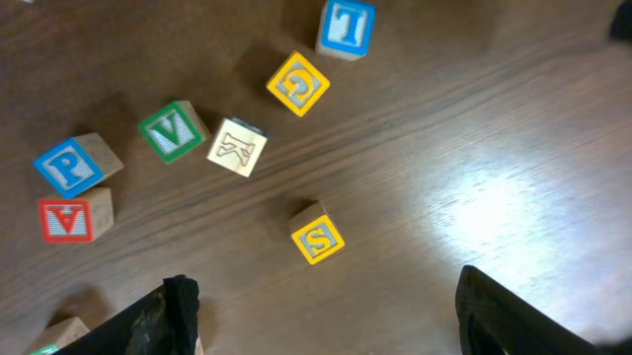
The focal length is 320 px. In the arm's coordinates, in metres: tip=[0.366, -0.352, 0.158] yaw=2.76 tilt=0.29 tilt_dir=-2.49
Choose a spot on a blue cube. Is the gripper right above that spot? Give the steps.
Blue cube: at (348, 15)
Going straight down, the gripper lands at: (284, 178)
Error right in the picture ≈ 0.037 m
Error up in the picture ≈ 0.111 m
Picture right, in the arm's axes = (cos(yaw), sin(yaw)) = (cos(2.76), sin(2.76)) = (-0.928, 0.372)
Picture up, in the arm's axes = (-sin(yaw), cos(yaw)) = (-0.372, -0.928)
Move = error right * picture right + error up * picture up = 0.037 * (-0.928, 0.372) + 0.111 * (-0.372, -0.928) = (-0.076, -0.089) m
Goal = tip + move = (0.366, -0.352) + (-0.076, -0.089) = (0.290, -0.441) m
Length of the move = sqrt((-0.076)^2 + (-0.089)^2) = 0.117 m
Lined up (within 0.02 m)? 0.117 >= 0.02, so no
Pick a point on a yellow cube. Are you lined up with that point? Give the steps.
Yellow cube: at (297, 84)
Going straight down, the gripper lands at: (284, 178)
Error right in the picture ≈ 0.007 m
Error up in the picture ≈ 0.069 m
Picture right, in the arm's axes = (cos(yaw), sin(yaw)) = (cos(2.76), sin(2.76)) = (-0.928, 0.372)
Picture up, in the arm's axes = (-sin(yaw), cos(yaw)) = (-0.372, -0.928)
Move = error right * picture right + error up * picture up = 0.007 * (-0.928, 0.372) + 0.069 * (-0.372, -0.928) = (-0.032, -0.061) m
Goal = tip + move = (0.366, -0.352) + (-0.032, -0.061) = (0.334, -0.413) m
Length of the move = sqrt((-0.032)^2 + (-0.061)^2) = 0.069 m
Lined up (within 0.02 m)? 0.069 >= 0.02, so no
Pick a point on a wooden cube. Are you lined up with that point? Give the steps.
Wooden cube: at (80, 163)
Going straight down, the gripper lands at: (284, 178)
Error right in the picture ≈ -0.128 m
Error up in the picture ≈ 0.020 m
Picture right, in the arm's axes = (cos(yaw), sin(yaw)) = (cos(2.76), sin(2.76)) = (-0.928, 0.372)
Picture up, in the arm's axes = (-sin(yaw), cos(yaw)) = (-0.372, -0.928)
Move = error right * picture right + error up * picture up = -0.128 * (-0.928, 0.372) + 0.020 * (-0.372, -0.928) = (0.111, -0.066) m
Goal = tip + move = (0.366, -0.352) + (0.111, -0.066) = (0.477, -0.418) m
Length of the move = sqrt(0.111^2 + (-0.066)^2) = 0.129 m
Lined up (within 0.02 m)? 0.129 >= 0.02, so no
